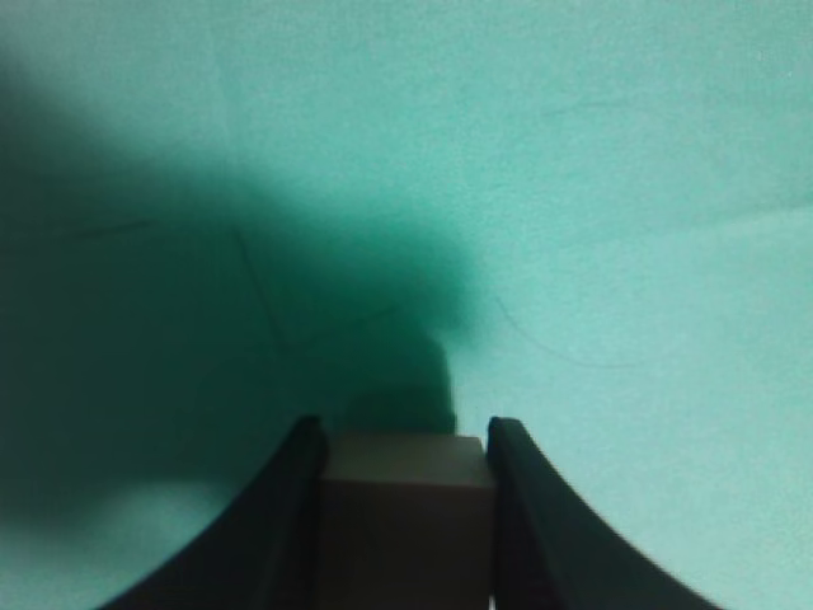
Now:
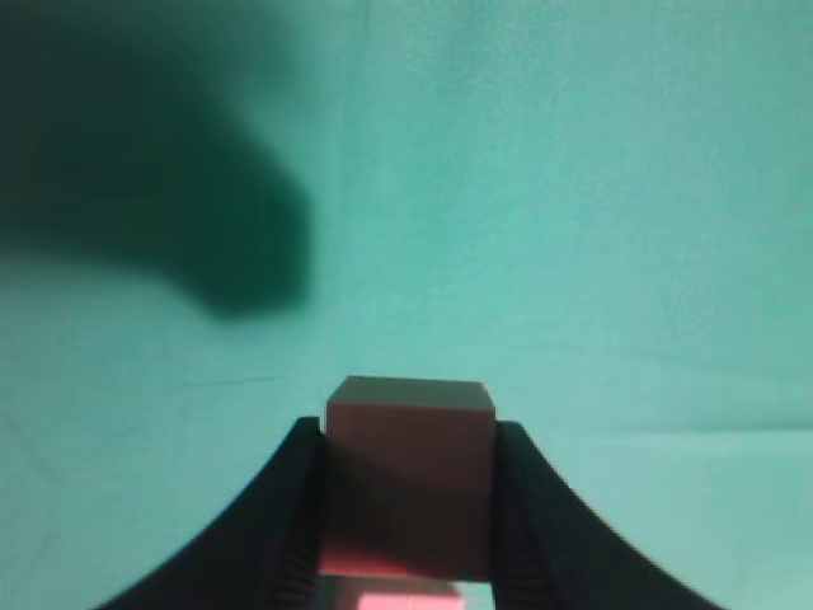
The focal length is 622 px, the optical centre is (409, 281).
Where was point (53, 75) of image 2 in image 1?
out of view
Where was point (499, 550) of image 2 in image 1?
on the gripper
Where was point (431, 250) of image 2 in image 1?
out of view
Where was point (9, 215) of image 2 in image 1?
out of view
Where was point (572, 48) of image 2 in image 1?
out of view
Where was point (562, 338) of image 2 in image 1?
[600, 97]
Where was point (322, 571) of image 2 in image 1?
on the gripper
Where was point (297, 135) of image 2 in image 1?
out of view
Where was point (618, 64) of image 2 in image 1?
out of view
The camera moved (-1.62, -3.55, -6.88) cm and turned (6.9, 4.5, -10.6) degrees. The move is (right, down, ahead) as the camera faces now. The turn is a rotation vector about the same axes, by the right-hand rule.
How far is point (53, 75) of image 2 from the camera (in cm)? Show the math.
Same point in image 1: out of view, so can't triangulate
Depth by eye: about 17.2 cm
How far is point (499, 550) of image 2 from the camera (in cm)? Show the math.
Same point in image 1: it moves with the camera, so can't triangulate
Depth by eye: about 9.8 cm
